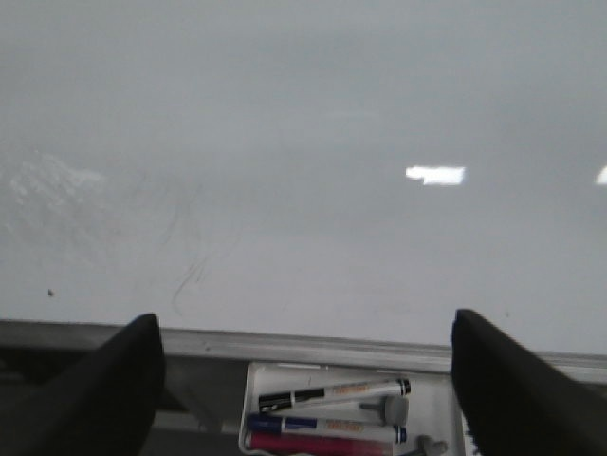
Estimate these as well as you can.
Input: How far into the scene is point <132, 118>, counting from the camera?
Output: 290 millimeters.
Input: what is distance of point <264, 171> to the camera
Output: 289 millimeters.
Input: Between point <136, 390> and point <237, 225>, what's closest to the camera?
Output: Point <136, 390>.
